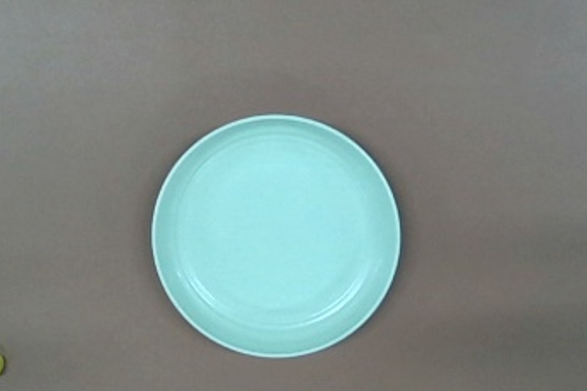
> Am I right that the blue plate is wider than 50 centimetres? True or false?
false
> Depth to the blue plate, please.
Looks like 54.3 centimetres.
